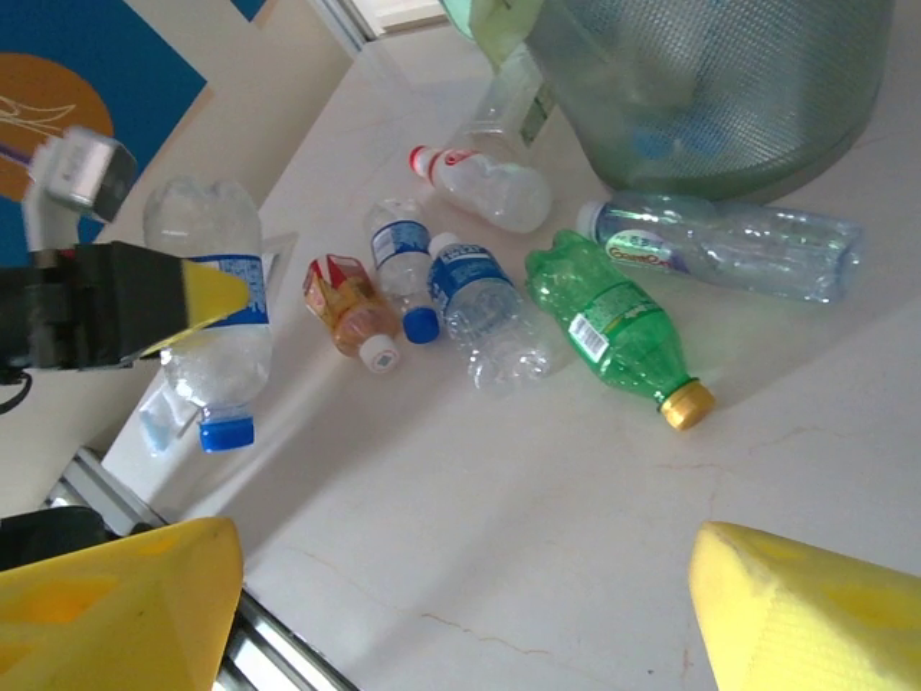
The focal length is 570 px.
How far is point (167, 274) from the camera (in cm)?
29.5
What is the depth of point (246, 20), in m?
0.77
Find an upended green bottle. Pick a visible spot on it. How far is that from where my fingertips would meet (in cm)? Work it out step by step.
Where the fingertips would meet: pixel (465, 547), depth ~ 9.4 cm
Upended green bottle: pixel (615, 324), depth ~ 35.5 cm
Forward = object depth - fingertip depth = 35.5 - 9.4 = 26.1 cm
Right of the fingertips ~ 9.7 cm
Down from the fingertips ~ -4.7 cm
Straight-line distance = sqrt(forward**2 + right**2 + down**2) = sqrt(26.1**2 + 9.7**2 + (-4.7)**2) = 28.2 cm
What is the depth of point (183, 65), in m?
0.72
